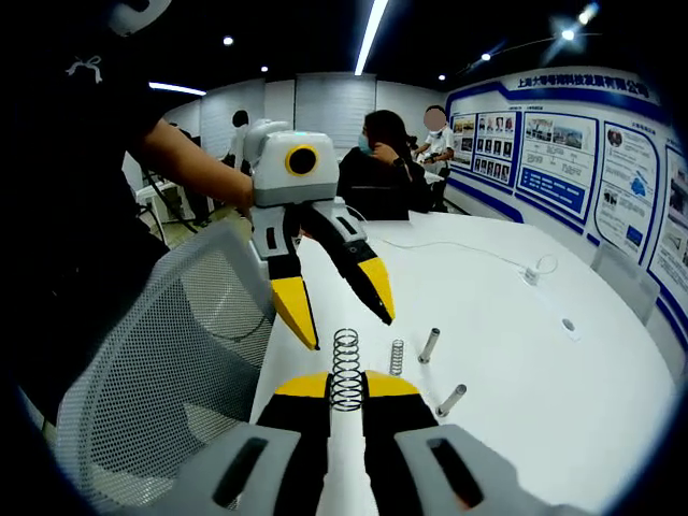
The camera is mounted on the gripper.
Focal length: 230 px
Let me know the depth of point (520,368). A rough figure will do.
roughly 0.24 m
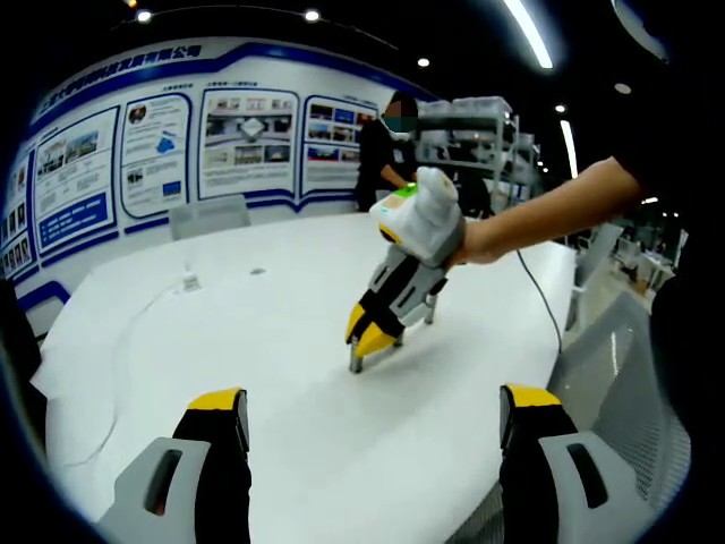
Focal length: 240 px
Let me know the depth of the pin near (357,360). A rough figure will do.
roughly 0.28 m
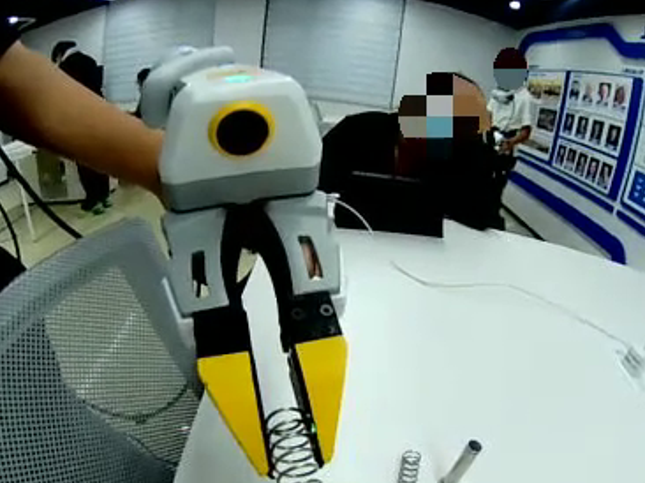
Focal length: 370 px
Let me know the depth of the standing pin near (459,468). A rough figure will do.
roughly 0.22 m
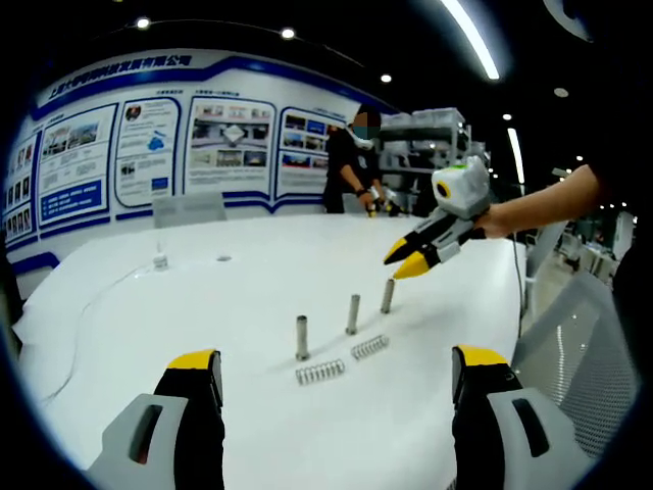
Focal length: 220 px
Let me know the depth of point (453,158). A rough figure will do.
roughly 1.82 m
